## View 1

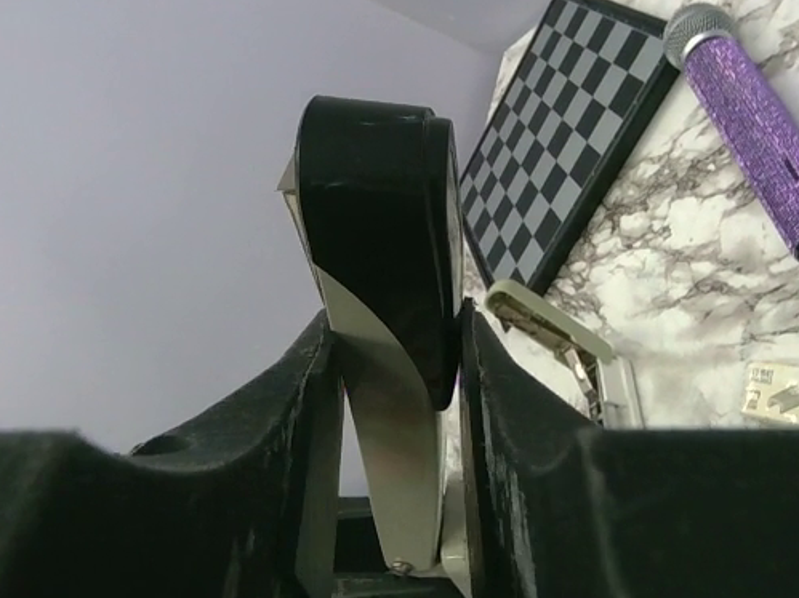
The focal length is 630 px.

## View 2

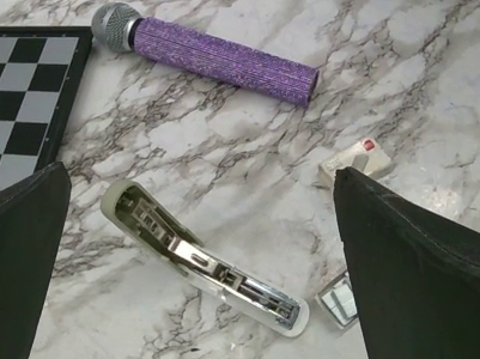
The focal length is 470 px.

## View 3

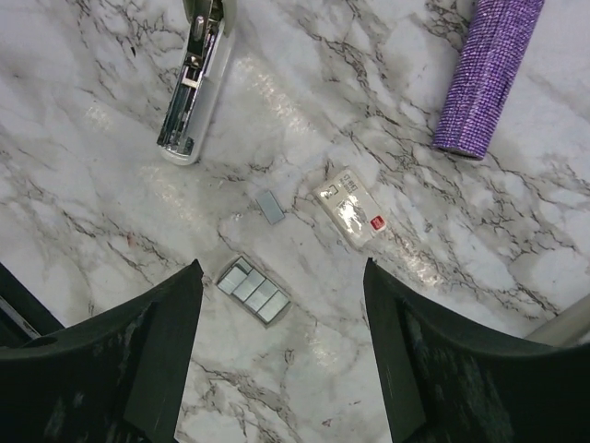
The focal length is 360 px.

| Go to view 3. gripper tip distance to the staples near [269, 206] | 13 centimeters |
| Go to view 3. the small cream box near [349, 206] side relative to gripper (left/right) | right |
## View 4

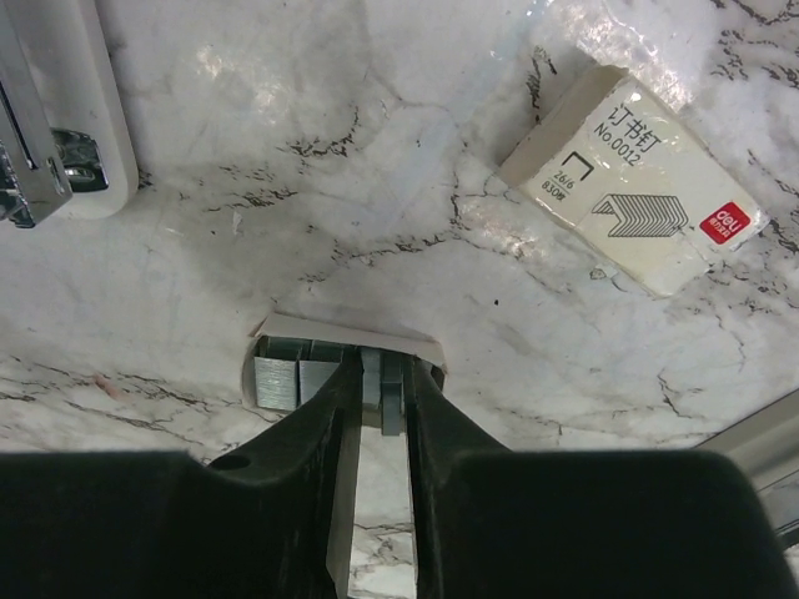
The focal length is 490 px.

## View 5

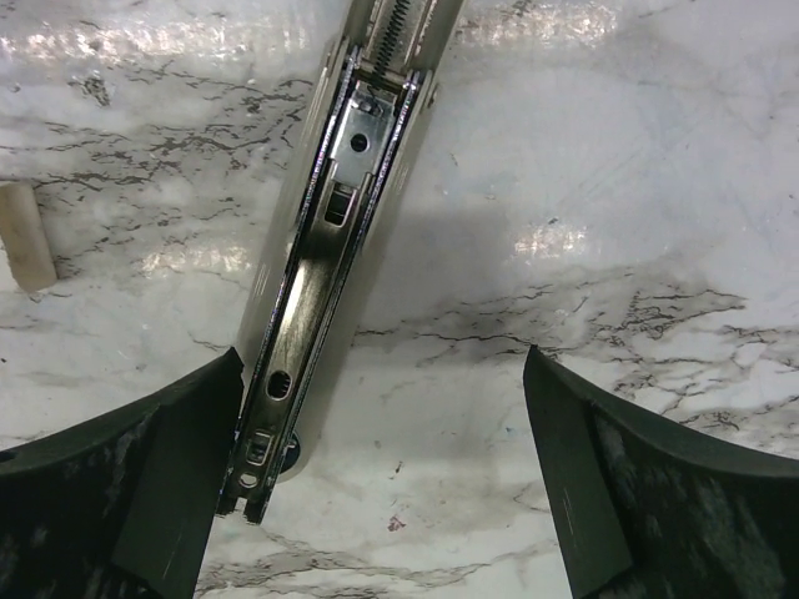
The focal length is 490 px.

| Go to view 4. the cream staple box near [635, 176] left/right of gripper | right |
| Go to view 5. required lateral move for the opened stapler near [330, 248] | left |
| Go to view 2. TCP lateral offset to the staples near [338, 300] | right: 9 centimeters |
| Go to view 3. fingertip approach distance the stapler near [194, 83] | 14 centimeters |
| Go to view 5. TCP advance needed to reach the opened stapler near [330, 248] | 1 centimeter |
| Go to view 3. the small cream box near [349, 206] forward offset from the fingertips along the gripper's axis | 10 centimeters |
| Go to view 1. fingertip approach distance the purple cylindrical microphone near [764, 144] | 20 centimeters |
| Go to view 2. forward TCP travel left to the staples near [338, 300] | 4 centimeters |
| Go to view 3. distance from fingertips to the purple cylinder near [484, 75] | 19 centimeters |
